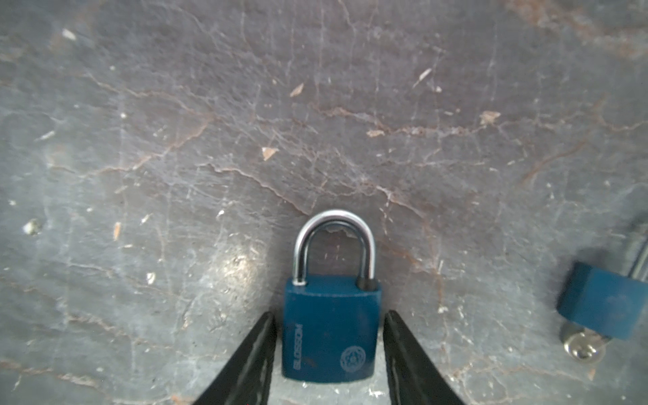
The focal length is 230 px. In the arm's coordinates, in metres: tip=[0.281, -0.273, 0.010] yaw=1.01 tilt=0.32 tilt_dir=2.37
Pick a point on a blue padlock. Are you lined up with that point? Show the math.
Blue padlock: at (590, 294)
Going straight down, the gripper lands at: (326, 326)
Gap right in the image ≈ 0.113 m
Gap up in the image ≈ 0.012 m
Image right, in the arm's axes = (cos(yaw), sin(yaw)) = (cos(1.01), sin(1.01)) = (0.532, 0.847)
Image up, in the arm's axes = (-sin(yaw), cos(yaw)) = (-0.847, 0.532)
Move = gap right · image right + gap up · image up = 0.113 · (0.532, 0.847) + 0.012 · (-0.847, 0.532) = (0.050, 0.102) m
Goal = tip + move = (0.281, -0.273) + (0.050, 0.102) = (0.331, -0.171) m
Length of the move = √(0.050² + 0.102²) = 0.114 m
Lined up (within 0.02 m)? 0.114 ≥ 0.02, so no
